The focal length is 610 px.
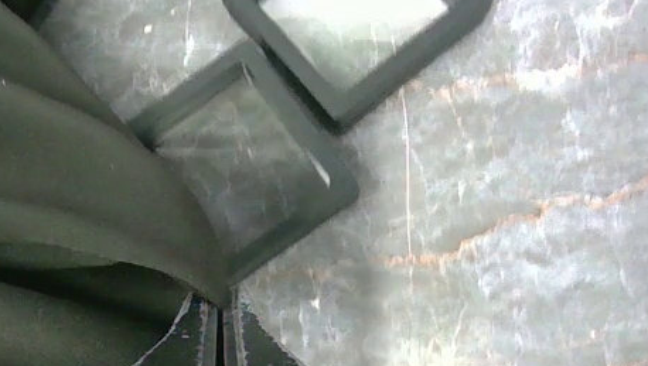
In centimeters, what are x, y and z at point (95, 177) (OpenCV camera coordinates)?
(-6.9, -0.2, 17.8)

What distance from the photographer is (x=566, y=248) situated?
0.722 feet

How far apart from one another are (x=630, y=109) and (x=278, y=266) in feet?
0.434

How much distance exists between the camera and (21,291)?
170 millimetres

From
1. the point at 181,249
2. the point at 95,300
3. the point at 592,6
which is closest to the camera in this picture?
the point at 181,249

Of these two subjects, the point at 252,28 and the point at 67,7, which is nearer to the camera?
the point at 252,28

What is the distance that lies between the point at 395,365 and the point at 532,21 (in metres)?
0.132

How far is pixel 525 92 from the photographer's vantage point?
232 mm

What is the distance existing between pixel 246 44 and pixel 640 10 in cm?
13.8

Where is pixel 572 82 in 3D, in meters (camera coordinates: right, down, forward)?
(0.085, -0.034, 0.232)

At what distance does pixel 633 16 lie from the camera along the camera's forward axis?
23.5 cm

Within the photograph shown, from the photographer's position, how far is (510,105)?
0.758ft

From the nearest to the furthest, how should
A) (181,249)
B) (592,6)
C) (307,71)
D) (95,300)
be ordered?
(181,249), (95,300), (307,71), (592,6)

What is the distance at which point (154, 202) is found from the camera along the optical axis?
0.563ft

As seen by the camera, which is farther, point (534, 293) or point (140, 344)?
point (534, 293)

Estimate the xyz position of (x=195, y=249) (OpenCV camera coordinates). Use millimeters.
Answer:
(-35, 18, 164)

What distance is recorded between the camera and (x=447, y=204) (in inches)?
8.86

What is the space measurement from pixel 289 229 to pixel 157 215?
0.203 feet

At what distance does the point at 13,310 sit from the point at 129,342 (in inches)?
1.39

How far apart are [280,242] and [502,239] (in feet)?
0.251

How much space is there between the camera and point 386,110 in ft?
0.765

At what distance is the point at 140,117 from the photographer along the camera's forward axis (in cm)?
22.8

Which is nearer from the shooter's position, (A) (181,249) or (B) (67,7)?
(A) (181,249)
